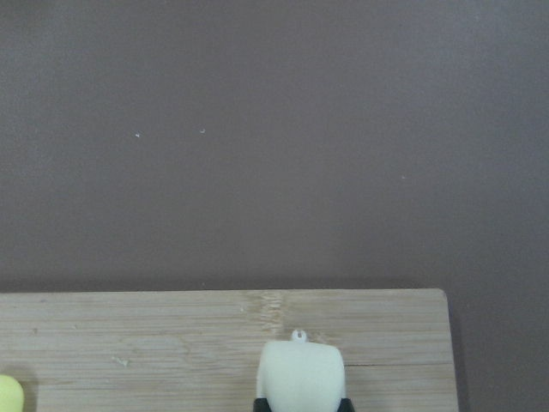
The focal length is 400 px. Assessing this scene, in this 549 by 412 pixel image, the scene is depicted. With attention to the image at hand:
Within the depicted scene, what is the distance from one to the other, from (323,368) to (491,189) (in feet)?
0.47

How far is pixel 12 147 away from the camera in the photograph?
219 mm

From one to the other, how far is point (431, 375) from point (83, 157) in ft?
0.68

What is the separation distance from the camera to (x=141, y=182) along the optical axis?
0.710 ft

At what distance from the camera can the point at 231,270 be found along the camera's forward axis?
0.677 ft

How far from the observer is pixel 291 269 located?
8.17 inches

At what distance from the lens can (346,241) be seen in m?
0.21

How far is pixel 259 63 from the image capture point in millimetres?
235

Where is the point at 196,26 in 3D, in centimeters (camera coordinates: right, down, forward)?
(-4.7, -10.9, 23.9)

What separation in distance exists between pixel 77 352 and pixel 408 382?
15.0 cm

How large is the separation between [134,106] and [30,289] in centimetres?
11.1

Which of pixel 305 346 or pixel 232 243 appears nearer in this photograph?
pixel 305 346

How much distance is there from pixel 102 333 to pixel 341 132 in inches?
6.29

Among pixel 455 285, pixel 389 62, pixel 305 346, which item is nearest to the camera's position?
pixel 305 346

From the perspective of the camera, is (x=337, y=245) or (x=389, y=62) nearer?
(x=337, y=245)

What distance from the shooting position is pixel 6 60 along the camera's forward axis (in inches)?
9.08

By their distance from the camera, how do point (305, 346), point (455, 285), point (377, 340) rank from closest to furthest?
point (305, 346)
point (377, 340)
point (455, 285)

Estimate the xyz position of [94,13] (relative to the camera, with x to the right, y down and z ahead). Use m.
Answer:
(-0.108, -0.117, 0.239)

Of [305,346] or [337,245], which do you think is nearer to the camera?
[305,346]

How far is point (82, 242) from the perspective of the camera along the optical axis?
0.682 feet

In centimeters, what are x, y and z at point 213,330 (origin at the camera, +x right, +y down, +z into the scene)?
(-2.8, 5.6, 18.3)

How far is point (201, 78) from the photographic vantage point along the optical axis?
0.760 ft

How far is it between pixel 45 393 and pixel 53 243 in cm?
7.3
